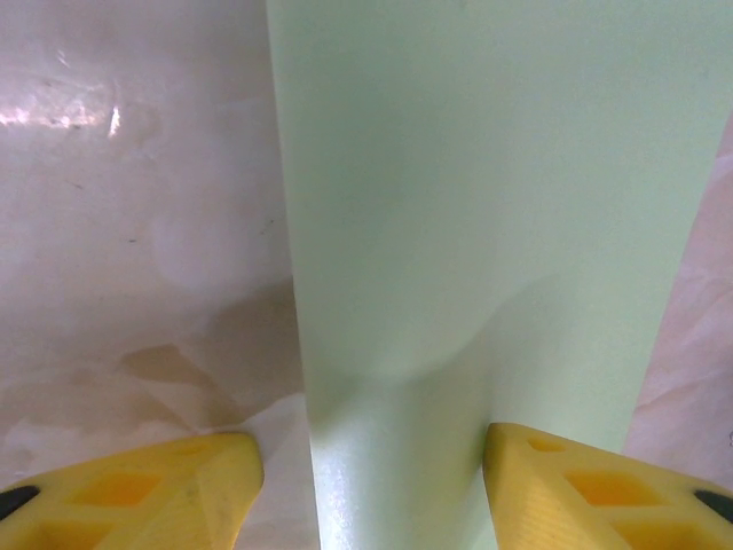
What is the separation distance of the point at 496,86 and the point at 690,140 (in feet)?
0.149

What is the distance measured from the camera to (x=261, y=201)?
0.224 feet

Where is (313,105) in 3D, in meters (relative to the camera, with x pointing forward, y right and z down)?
(0.065, -0.007, -0.025)

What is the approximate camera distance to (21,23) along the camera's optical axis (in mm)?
52

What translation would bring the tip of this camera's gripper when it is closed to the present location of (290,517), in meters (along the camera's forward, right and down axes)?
(0.006, -0.016, 0.019)

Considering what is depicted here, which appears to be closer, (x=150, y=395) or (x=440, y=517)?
(x=150, y=395)

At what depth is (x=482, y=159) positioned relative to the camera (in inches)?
2.98

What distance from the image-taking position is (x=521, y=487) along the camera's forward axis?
74 mm

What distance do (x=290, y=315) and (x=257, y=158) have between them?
2.7cm

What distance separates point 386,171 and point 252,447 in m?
0.059

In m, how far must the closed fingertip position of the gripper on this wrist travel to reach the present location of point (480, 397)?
0.027

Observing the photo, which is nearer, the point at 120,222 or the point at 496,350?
the point at 120,222

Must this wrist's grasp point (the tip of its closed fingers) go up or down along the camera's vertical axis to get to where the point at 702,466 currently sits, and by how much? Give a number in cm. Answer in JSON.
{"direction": "down", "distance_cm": 2.7}

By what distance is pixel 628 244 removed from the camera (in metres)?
0.093

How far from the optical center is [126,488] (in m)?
0.073

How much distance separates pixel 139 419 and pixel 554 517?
6.8 centimetres

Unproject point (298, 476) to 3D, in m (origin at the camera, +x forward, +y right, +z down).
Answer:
(0.095, -0.013, 0.042)

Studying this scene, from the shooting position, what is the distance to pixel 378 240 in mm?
76

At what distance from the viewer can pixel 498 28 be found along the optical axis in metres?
0.067

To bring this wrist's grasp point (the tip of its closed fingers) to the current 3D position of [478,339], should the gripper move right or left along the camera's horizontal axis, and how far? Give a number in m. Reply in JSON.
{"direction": "right", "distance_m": 0.023}

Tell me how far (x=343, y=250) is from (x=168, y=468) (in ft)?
0.145

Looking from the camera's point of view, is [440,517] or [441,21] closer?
[441,21]

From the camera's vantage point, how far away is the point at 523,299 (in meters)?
0.092

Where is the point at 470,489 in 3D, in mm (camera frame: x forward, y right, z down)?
(102, 25, 48)
